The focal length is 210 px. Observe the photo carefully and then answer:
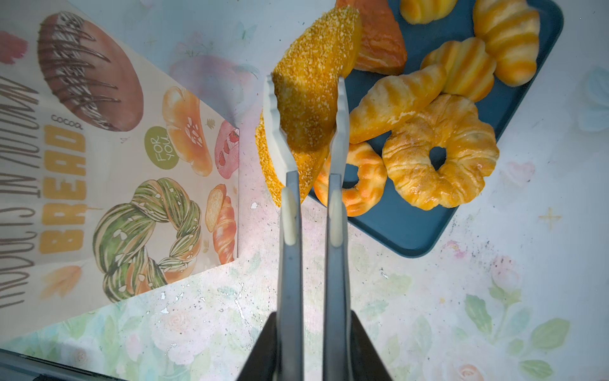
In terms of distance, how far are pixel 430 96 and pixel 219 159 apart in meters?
0.291

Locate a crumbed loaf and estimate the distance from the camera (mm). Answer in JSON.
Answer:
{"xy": [313, 83], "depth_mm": 147}

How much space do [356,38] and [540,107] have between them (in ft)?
1.041

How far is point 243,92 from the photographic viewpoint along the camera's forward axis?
14.76 inches

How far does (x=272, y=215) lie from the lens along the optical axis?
1.157ft

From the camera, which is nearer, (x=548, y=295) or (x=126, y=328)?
(x=548, y=295)

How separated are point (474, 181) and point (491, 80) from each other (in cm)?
12.7

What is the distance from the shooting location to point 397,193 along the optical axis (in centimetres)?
31.7

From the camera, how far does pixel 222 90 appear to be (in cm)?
38.2

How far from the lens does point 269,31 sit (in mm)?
373

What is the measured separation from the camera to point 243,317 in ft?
1.151

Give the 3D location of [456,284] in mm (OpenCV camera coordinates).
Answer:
(205, 111, 301)

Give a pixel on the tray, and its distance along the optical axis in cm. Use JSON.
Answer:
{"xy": [395, 227], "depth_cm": 31.6}

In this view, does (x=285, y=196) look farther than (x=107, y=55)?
No

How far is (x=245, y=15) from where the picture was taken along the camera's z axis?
0.384 m

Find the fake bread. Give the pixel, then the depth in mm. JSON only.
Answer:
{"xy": [441, 151], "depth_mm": 306}

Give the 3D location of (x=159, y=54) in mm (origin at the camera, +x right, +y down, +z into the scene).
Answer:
(-289, -260, 411)

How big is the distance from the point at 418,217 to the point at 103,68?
0.370 m

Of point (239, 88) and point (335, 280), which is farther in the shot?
point (239, 88)

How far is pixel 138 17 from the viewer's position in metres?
0.428
